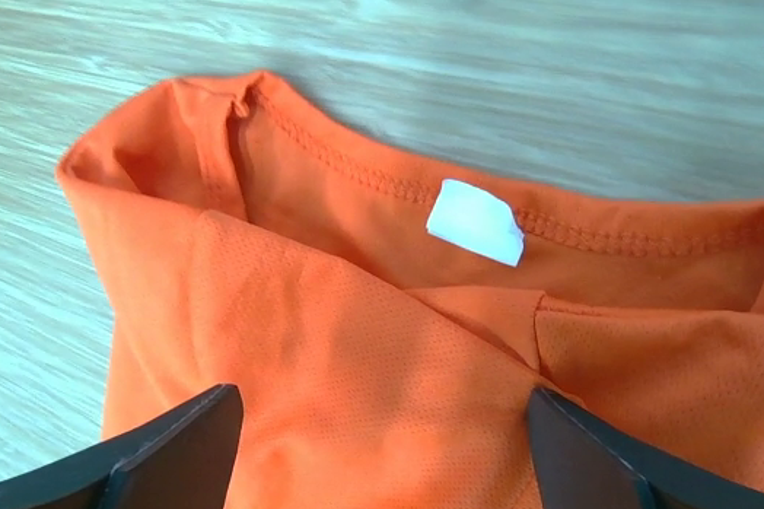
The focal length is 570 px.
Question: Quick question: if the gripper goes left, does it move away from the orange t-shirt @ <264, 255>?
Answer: no

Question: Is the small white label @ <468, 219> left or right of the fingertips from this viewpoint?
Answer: right

